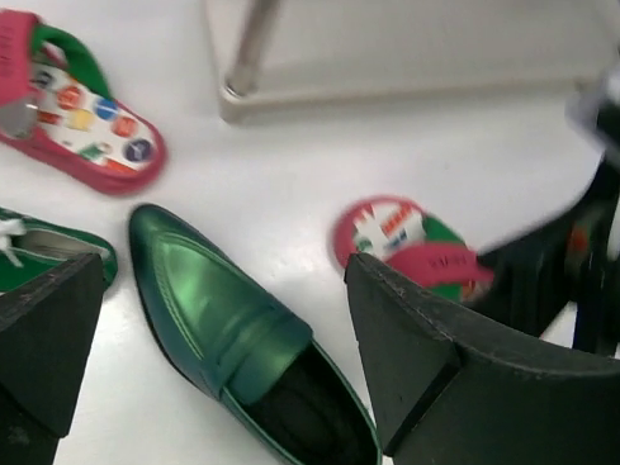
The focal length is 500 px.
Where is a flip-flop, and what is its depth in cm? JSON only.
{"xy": [15, 76], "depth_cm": 42.7}
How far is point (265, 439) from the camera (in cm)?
38.0
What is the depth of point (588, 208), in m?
0.237
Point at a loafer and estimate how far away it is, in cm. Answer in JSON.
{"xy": [223, 332], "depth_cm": 40.4}
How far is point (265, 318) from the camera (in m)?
0.405
